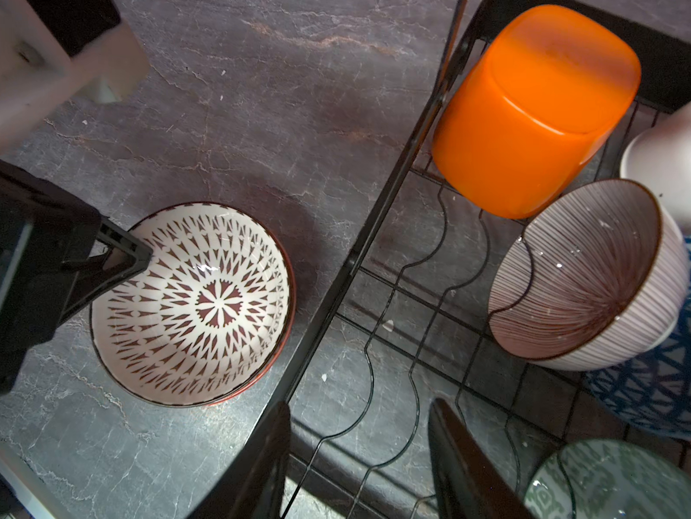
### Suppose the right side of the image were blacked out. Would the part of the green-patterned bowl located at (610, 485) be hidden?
yes

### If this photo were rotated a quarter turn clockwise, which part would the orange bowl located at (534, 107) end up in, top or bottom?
bottom

